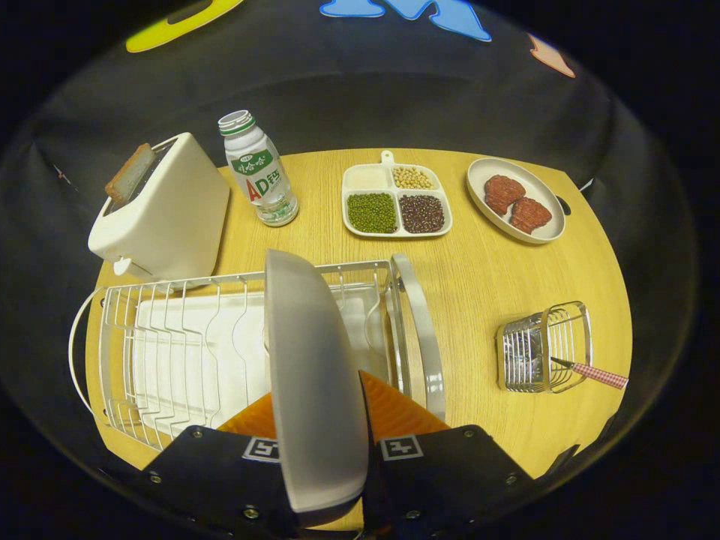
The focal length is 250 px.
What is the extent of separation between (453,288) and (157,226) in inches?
13.99

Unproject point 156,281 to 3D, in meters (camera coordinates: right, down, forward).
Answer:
(-0.250, 0.013, 0.227)

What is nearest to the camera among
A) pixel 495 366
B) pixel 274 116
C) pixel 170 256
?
pixel 170 256

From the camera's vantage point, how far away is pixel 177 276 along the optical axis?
0.239 metres

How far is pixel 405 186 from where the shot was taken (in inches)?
14.27

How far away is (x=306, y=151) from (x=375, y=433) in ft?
1.745

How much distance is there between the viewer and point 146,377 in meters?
0.226

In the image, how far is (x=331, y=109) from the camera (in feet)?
1.238

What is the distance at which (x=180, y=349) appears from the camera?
9.86 inches

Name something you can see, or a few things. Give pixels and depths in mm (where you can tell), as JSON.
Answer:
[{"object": "dish rack", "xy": [180, 345], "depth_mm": 253}, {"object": "wire basket", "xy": [544, 348]}, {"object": "white toaster", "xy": [166, 213], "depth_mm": 198}, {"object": "plate", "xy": [312, 375]}, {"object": "small bottle", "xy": [259, 169], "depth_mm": 235}, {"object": "spoon", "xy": [593, 372]}]

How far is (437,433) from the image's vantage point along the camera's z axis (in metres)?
0.067

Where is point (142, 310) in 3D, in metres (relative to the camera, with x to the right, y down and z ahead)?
(-0.339, 0.069, 0.269)

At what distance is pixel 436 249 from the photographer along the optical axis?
1.068ft

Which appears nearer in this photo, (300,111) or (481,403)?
(481,403)

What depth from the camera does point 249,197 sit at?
277 millimetres

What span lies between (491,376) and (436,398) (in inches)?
6.92

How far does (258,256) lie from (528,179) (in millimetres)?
517

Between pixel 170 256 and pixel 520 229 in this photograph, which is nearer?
pixel 170 256
